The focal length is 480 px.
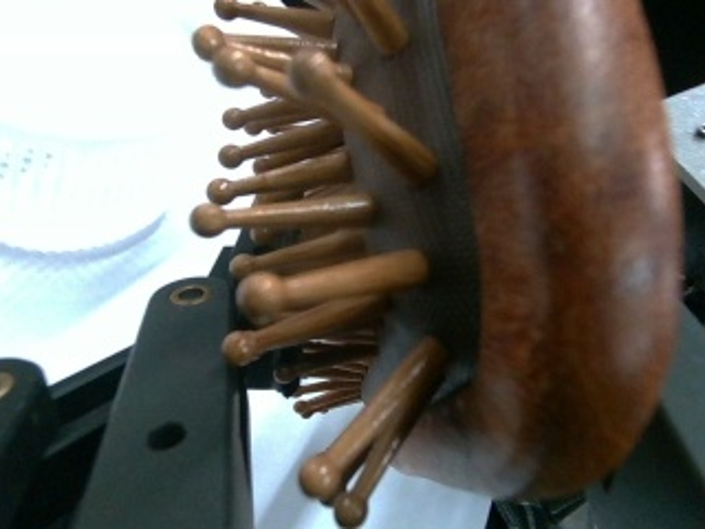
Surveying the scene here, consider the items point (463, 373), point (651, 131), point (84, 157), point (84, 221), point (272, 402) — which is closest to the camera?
point (651, 131)

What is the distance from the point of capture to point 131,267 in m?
0.266

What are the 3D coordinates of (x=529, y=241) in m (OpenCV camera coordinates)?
(0.018, -0.002, 0.048)

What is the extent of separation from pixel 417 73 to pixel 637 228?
0.034 m

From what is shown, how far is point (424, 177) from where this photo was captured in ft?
0.210

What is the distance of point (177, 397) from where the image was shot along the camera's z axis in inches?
2.47

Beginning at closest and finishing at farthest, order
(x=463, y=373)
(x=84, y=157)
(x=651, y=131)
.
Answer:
(x=651, y=131) → (x=463, y=373) → (x=84, y=157)

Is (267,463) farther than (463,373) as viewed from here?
Yes

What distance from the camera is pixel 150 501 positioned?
0.050m

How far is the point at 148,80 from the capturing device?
0.937ft

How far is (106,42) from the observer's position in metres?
0.271

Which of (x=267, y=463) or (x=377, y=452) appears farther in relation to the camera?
(x=267, y=463)

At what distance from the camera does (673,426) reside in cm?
5.5

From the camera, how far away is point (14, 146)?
18.0 cm

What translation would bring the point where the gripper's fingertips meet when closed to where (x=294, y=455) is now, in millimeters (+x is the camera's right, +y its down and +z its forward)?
(-37, 108, 151)

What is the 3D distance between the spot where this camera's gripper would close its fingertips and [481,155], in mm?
58

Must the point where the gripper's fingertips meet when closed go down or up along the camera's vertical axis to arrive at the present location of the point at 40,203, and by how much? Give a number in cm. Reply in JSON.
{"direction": "up", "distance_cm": 2.2}

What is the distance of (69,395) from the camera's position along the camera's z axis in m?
0.075

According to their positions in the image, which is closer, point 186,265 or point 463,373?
point 463,373

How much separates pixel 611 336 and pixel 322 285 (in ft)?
0.116

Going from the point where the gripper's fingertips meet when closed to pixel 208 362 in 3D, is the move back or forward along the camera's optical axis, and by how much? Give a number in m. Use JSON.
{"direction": "back", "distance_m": 0.039}

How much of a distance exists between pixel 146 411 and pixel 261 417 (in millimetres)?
210

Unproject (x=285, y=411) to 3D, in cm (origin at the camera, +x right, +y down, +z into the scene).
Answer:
(-3.8, 8.3, 27.0)

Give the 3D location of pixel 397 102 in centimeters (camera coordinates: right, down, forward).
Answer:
(0.6, -2.3, 6.8)

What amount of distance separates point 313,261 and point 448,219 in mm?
27
